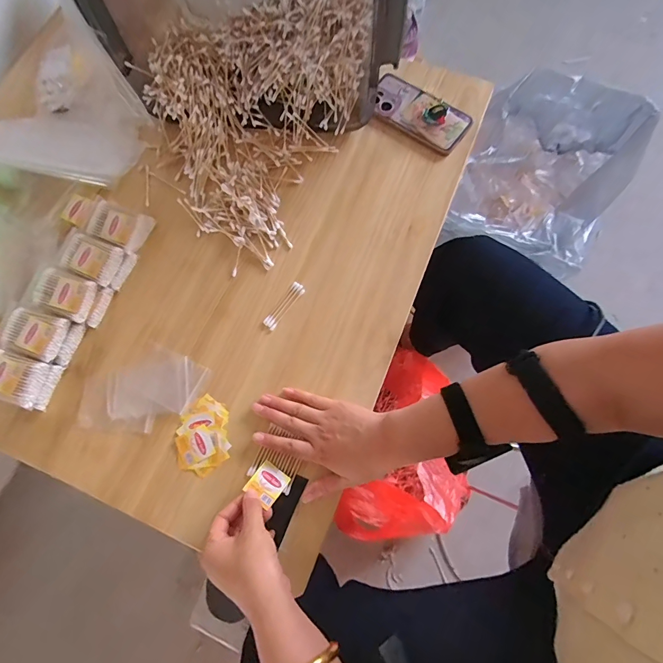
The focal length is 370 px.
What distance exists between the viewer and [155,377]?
483 mm

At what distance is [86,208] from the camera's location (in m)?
0.538

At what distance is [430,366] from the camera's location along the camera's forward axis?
2.526ft

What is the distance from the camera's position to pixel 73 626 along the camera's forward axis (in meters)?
0.925

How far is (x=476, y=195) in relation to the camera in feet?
3.263

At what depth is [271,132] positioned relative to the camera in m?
0.566

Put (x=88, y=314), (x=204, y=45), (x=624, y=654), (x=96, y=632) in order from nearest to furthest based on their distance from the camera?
(x=624, y=654)
(x=88, y=314)
(x=204, y=45)
(x=96, y=632)

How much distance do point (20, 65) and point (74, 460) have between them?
2.208ft

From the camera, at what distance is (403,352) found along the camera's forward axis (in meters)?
0.747

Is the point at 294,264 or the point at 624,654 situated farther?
the point at 294,264

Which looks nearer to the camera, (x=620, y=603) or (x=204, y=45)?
(x=620, y=603)

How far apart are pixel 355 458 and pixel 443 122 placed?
0.495m

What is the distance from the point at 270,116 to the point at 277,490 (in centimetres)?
54.7

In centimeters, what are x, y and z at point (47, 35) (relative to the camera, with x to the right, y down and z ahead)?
(-48.6, -50.7, 63.4)

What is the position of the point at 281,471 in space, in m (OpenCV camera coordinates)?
(-0.060, 0.168, 0.447)

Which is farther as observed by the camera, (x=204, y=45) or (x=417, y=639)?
(x=204, y=45)

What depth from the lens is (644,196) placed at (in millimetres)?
1058

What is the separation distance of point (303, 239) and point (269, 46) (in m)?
0.300

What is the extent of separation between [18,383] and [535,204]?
119.3 cm

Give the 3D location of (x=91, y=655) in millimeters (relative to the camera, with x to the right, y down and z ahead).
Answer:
(-594, 803, 917)

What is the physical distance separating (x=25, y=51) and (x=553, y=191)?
1.221 m

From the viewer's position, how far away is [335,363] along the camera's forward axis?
1.591 feet

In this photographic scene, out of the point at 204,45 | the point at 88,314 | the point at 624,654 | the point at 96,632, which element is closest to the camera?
the point at 624,654
